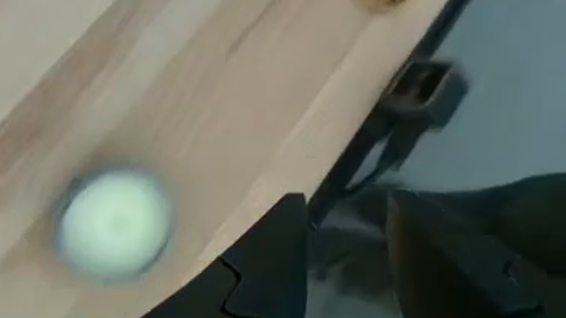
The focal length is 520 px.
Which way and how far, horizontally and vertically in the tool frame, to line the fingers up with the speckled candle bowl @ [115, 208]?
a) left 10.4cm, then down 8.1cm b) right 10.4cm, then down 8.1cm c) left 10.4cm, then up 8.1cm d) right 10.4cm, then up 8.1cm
a)
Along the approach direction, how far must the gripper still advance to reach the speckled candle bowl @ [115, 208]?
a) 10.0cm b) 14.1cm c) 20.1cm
b)
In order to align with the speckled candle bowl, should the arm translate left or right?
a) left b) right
a)
